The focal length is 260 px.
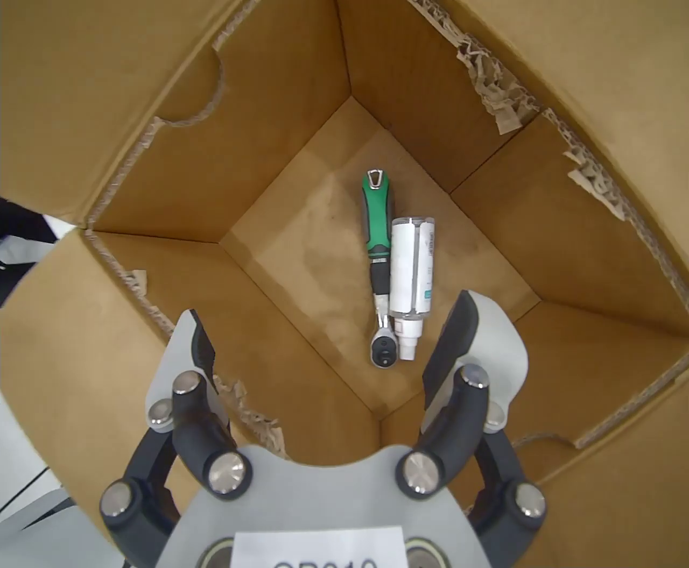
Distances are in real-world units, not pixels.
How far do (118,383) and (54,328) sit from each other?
57mm

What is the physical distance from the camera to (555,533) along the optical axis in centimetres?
11.2

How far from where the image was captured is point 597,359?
0.520ft

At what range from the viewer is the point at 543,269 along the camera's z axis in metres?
0.221

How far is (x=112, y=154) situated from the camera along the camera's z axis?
0.157m

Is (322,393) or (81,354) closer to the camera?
(81,354)

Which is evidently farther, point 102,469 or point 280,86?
point 280,86

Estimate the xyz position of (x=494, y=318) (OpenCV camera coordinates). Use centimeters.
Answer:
(5.0, 1.2, 8.2)

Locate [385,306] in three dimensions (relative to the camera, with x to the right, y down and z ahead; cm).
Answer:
(4.8, 2.6, 26.7)

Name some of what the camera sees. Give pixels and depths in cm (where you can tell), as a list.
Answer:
- green-handled ratchet wrench [377,242]: 26.3 cm
- clear white-labelled bottle [411,268]
- open brown cardboard box [268,134]: 23.5 cm

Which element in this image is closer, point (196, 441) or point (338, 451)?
point (196, 441)

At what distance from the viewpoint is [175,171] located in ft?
0.630

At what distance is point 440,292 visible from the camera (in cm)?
27.5

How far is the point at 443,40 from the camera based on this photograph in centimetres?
13.3

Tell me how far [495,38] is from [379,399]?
31.3 cm

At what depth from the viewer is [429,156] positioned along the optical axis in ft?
0.788

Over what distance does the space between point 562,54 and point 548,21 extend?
17 millimetres

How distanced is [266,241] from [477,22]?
0.252 meters
